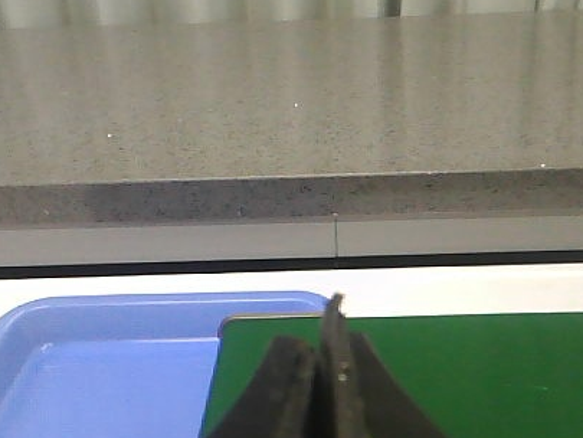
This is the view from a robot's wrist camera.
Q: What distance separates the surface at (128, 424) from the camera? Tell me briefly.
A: Estimated at 47.6 cm.
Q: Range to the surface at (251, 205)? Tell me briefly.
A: Estimated at 61.9 cm.
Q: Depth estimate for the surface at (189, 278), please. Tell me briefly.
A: I'd say 64.5 cm.
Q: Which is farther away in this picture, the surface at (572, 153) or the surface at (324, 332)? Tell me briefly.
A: The surface at (572, 153) is farther.
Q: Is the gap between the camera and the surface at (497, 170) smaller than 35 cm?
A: No
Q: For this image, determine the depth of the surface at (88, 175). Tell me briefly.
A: I'd say 62.5 cm.
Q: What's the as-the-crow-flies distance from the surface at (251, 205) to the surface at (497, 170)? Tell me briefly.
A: Estimated: 21.4 cm.
